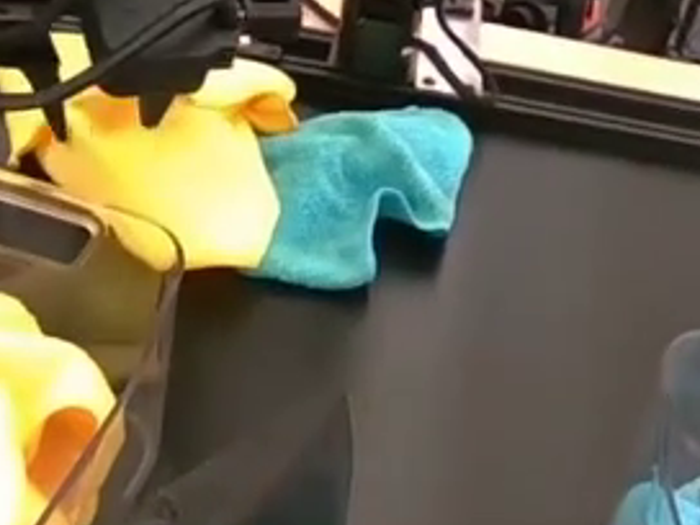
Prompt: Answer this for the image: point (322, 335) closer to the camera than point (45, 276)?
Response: no

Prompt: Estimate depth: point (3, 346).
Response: about 30.3cm

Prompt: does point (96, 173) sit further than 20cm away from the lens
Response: yes

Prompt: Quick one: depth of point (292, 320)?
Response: about 44.7cm

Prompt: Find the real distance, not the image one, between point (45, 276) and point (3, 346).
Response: about 6.3cm

